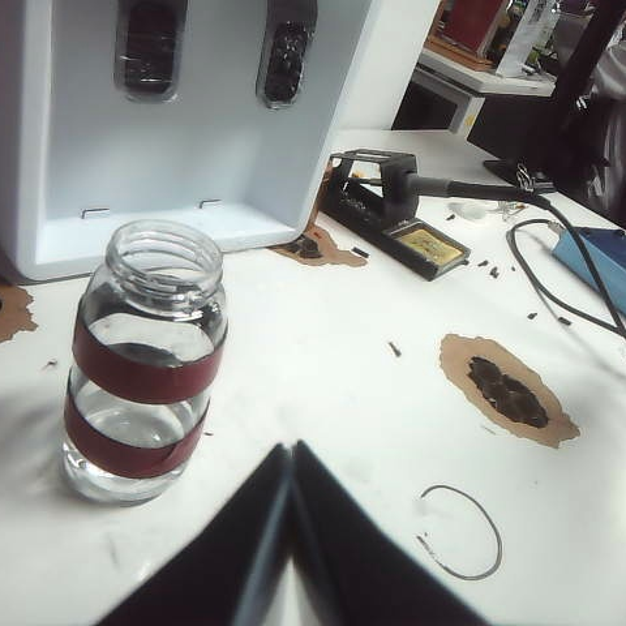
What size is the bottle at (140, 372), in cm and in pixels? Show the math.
Real span ≈ 14.8 cm
Endpoints: (111, 502), (174, 223)
Span in pixels = sqrt((174 - 111)^2 + (502 - 223)^2) = 286 px
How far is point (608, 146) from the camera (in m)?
1.783
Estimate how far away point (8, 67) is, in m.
0.363
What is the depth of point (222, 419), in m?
0.376
